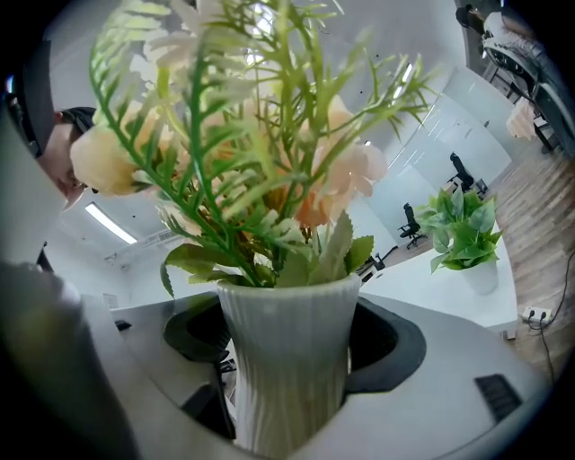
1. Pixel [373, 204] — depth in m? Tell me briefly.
Roughly 4.68 m.
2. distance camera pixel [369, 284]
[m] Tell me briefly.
Around 0.87 m.
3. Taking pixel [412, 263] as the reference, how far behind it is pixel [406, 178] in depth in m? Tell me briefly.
Approximately 2.59 m.
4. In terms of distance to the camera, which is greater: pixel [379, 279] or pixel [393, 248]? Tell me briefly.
Pixel [393, 248] is farther.
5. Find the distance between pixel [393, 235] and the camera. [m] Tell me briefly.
The depth is 4.24 m.
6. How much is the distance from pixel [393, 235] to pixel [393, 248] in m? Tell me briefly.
About 0.46 m.
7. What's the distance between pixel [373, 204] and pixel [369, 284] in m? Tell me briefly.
My estimate is 4.83 m.
